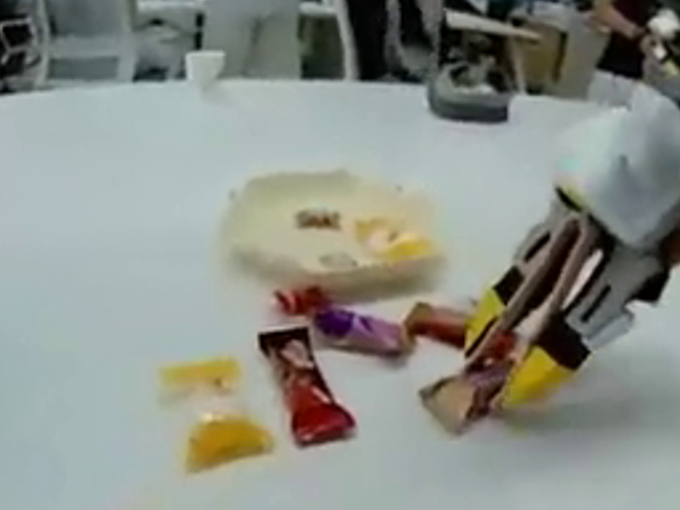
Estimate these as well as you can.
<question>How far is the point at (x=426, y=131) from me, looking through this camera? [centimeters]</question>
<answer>It's 90.0 cm away.</answer>
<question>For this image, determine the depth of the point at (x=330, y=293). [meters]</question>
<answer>Roughly 0.462 m.</answer>
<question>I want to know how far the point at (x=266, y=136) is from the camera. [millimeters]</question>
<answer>About 809 mm.</answer>
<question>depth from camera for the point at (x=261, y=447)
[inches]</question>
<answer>It's 12.4 in away.</answer>
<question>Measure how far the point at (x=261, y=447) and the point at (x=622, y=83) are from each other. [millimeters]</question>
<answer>It comes to 1585 mm.</answer>
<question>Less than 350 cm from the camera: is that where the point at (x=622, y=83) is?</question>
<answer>yes</answer>
